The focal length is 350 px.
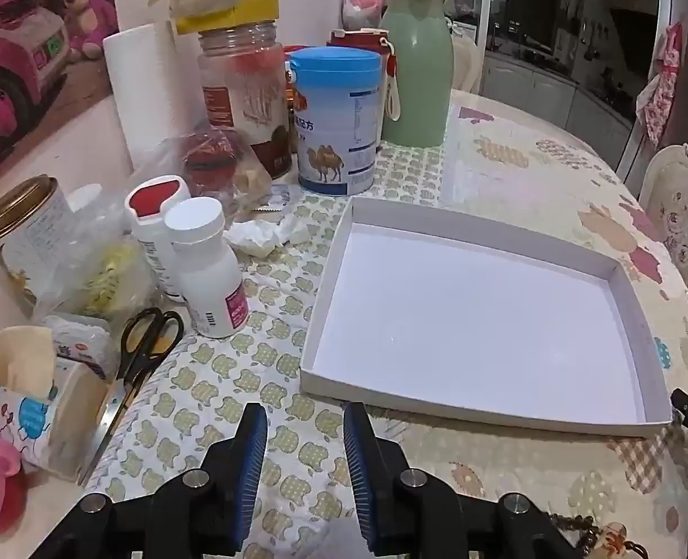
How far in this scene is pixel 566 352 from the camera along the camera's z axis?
267mm

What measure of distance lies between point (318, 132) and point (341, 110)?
38 millimetres

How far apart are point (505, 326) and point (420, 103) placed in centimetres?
37.3

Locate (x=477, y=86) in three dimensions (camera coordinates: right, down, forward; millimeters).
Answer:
(662, -949, 1407)

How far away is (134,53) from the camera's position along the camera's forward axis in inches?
10.19

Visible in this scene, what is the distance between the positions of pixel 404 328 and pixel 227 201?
22.4 centimetres

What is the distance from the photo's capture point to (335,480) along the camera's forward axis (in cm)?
19.4

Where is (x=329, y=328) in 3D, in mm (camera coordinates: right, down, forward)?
(-12, 40, 275)

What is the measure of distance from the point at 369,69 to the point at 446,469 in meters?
0.369

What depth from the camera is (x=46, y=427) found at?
6.09 inches

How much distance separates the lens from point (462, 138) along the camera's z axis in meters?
0.581

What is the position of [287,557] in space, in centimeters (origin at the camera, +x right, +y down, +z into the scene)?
(-3.0, 16.5, 15.6)

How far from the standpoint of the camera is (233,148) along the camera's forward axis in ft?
1.121

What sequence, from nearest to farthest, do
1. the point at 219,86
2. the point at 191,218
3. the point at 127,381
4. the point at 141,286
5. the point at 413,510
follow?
the point at 413,510 < the point at 191,218 < the point at 127,381 < the point at 141,286 < the point at 219,86

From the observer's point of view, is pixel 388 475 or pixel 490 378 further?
pixel 490 378

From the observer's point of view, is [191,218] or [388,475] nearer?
[388,475]

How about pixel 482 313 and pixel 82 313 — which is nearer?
pixel 82 313

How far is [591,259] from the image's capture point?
33.4cm

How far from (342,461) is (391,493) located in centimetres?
14.9

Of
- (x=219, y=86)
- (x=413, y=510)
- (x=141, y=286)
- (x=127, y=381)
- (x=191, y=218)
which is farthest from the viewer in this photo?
(x=219, y=86)

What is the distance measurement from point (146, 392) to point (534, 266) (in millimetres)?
396

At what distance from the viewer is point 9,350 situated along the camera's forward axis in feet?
0.519

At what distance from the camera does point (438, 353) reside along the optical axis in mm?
263
